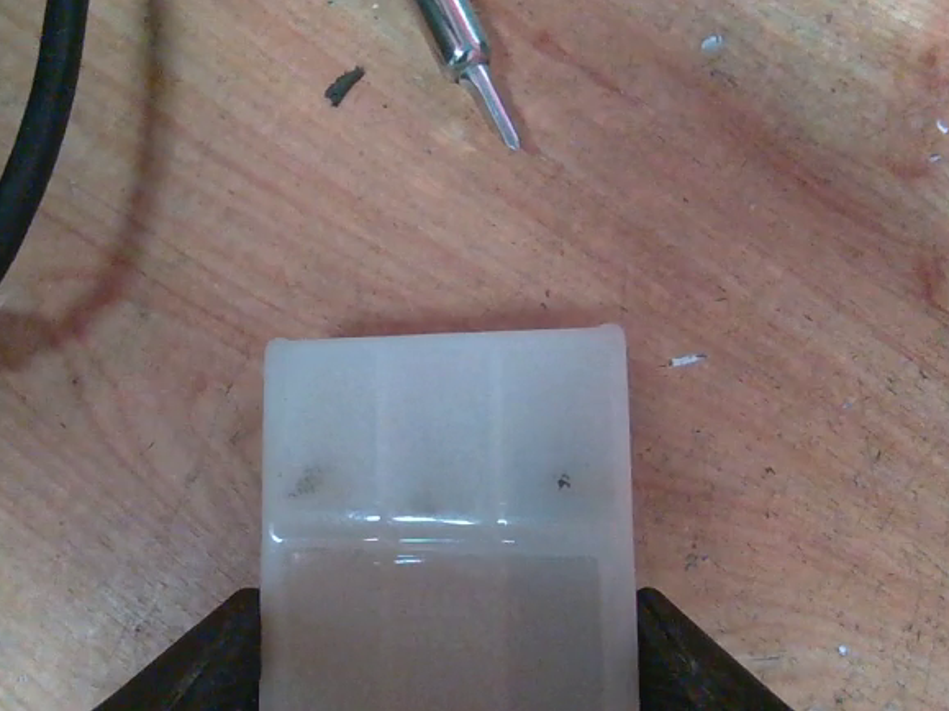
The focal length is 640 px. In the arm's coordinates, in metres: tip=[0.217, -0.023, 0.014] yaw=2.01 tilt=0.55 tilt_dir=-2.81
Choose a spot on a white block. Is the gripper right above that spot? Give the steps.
White block: at (446, 456)
Spot straight below the gripper: (448, 622)
Gap right in the image ≈ -0.002 m
Gap up in the image ≈ 0.025 m
Image right, in the arm's axes = (cos(yaw), sin(yaw)) = (cos(2.01), sin(2.01)) = (-0.425, 0.905)
Image up, in the arm's axes = (-sin(yaw), cos(yaw)) = (-0.905, -0.425)
Move = gap right × image right + gap up × image up = -0.002 × (-0.425, 0.905) + 0.025 × (-0.905, -0.425) = (-0.022, -0.012) m
New position = tip + move = (0.217, -0.023) + (-0.022, -0.012) = (0.195, -0.035) m
Distance to move = √((-0.022)² + (-0.012)²) = 0.025 m
Lined up (within 0.02 m)? 0.025 ≥ 0.02, so no
